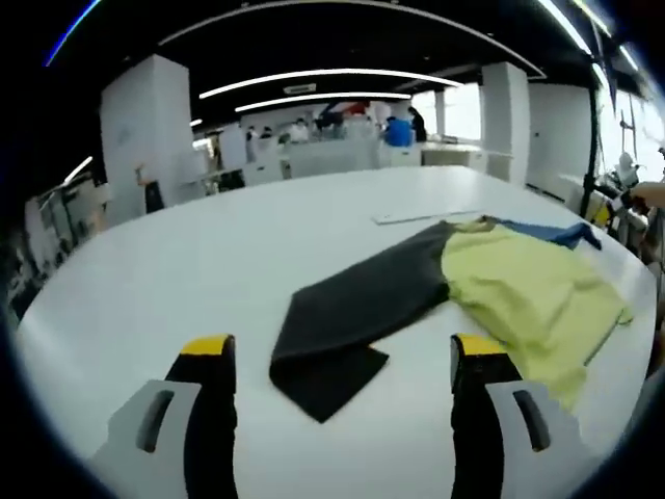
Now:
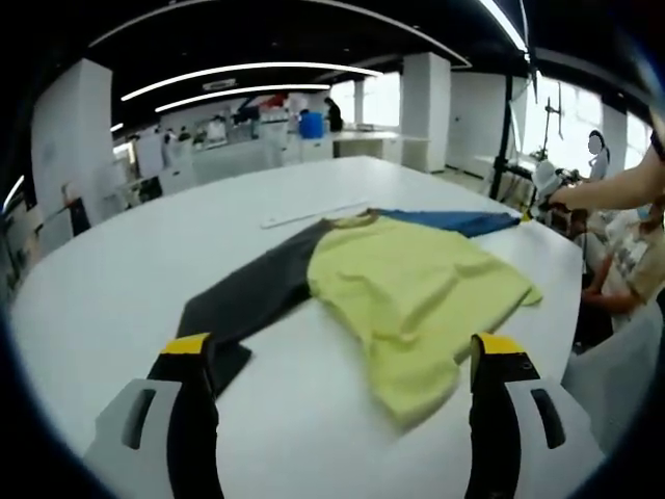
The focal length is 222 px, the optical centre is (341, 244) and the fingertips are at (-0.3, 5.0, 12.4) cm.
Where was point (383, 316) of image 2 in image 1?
[523, 322]
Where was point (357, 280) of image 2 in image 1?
[492, 284]
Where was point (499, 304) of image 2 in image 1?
[604, 320]
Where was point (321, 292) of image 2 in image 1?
[462, 294]
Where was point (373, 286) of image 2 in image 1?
[511, 291]
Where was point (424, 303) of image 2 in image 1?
[554, 312]
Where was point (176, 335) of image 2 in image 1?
[280, 328]
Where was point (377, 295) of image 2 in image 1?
[516, 301]
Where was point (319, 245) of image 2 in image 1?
[447, 247]
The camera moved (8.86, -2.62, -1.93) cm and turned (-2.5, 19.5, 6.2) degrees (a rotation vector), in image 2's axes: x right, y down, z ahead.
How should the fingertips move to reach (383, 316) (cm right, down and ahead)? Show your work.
Match in image 1: (523, 322)
Lens distortion: too large to triangulate
Estimated depth ≈ 25.0 cm
Right of the camera ≈ 5.0 cm
Down from the camera ≈ 8.5 cm
From the fingertips = (right, down, depth) − fingertips = (5.0, 8.5, 25.0) − (-0.3, 5.0, 12.4) = (5.3, 3.5, 12.6) cm
Would closing now pinch that exact spot? no
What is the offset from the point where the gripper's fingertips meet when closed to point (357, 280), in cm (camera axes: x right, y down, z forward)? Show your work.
Match in image 1: (492, 284)
Lens distortion: too large to triangulate
Estimated depth ≈ 30.7 cm
Right of the camera = (x − centre x) × depth ÷ focal length = (357 − 341) × 30.7 ÷ 222 = 2.2 cm
Down from the camera = (y − centre y) × depth ÷ focal length = (280 − 244) × 30.7 ÷ 222 = 5.0 cm
From the fingertips = (right, down, depth) − fingertips = (2.2, 5.0, 30.7) − (-0.3, 5.0, 12.4) = (2.5, 0.0, 18.3) cm
Would closing now pinch that exact spot? no
